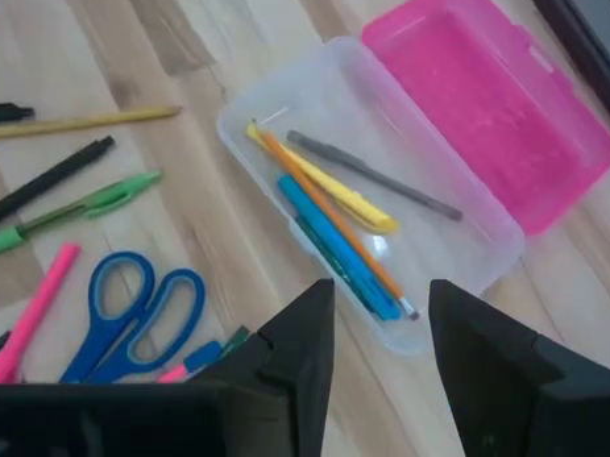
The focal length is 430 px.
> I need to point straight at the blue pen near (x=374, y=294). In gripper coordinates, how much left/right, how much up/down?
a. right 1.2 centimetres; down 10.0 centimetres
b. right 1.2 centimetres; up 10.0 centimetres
a
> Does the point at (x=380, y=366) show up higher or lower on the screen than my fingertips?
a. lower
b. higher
a
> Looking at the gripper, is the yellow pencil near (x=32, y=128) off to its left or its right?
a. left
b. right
a
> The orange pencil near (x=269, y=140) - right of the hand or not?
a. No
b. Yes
a
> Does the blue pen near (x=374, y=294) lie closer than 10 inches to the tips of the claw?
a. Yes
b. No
a
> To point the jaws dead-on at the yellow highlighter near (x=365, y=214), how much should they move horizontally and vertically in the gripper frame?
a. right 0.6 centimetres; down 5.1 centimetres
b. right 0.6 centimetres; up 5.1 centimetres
a
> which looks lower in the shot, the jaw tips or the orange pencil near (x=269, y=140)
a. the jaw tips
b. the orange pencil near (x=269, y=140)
a
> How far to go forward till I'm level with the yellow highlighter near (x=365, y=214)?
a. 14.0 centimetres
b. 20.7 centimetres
b
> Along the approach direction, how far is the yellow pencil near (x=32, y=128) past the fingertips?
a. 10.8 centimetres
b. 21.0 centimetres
b
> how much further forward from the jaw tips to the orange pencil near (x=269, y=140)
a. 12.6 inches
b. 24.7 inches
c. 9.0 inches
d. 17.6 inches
c
